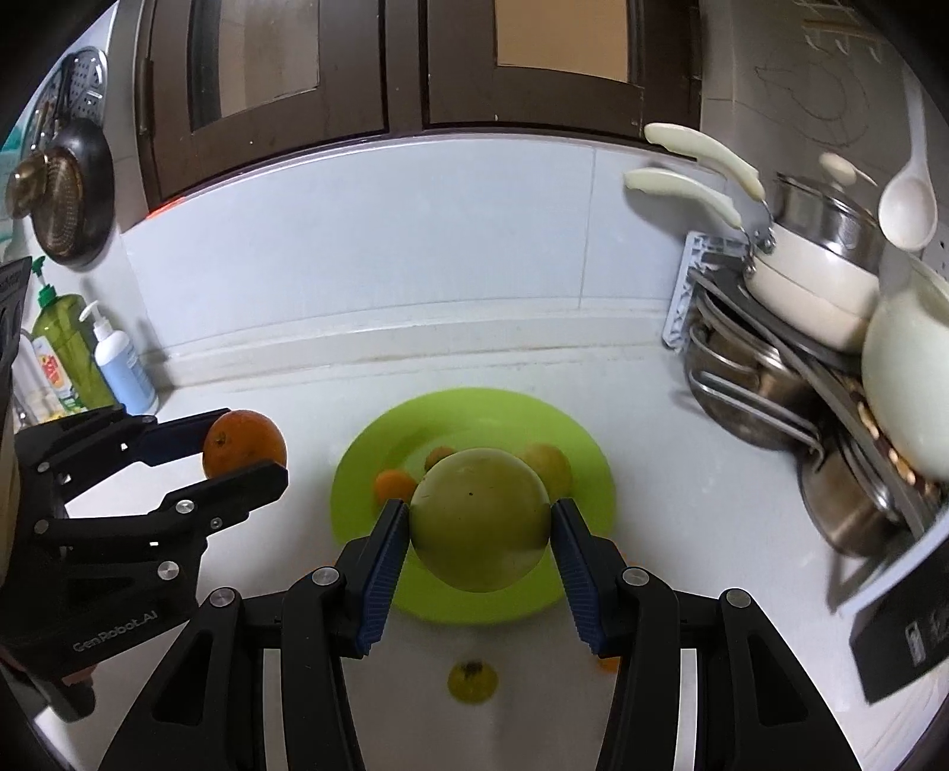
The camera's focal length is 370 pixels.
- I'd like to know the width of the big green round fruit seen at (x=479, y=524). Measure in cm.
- 4.4 centimeters
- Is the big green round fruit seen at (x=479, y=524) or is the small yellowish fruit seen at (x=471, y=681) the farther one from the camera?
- the small yellowish fruit
